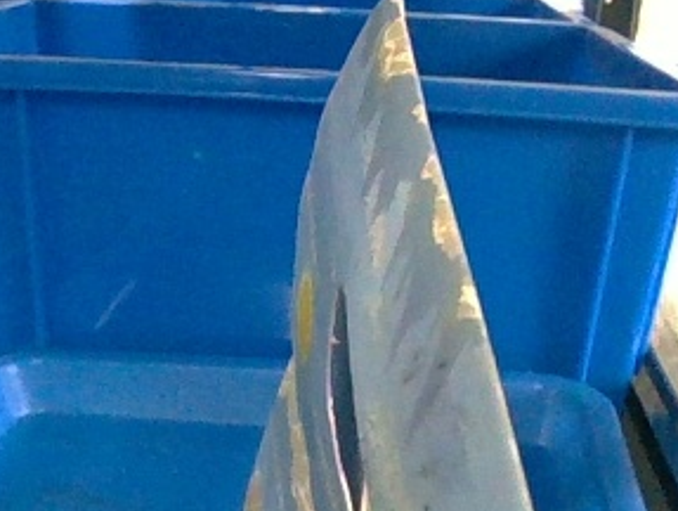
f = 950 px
Q: I'd like to know how much farther the point at 570,34 is than the point at 416,285 from where the camera is. I need it in cm.
A: about 65.1 centimetres
Q: Estimate depth: the point at 50,131. I need it in cm.
A: about 45.5 centimetres
Q: Note to self: check how much farther the point at 95,337 is from the camera than the point at 601,479. I need it in cm.
A: about 8.4 centimetres
Q: Depth to the point at 69,199, please. I need it in cm.
A: about 46.7 centimetres
Q: I'd like the distance from the camera to the point at 386,363. I need it in cm.
A: about 8.8 centimetres
Q: In three-dimensional space, how far apart are the point at 386,363 and the point at 69,199 (cm)?
A: about 40.5 centimetres
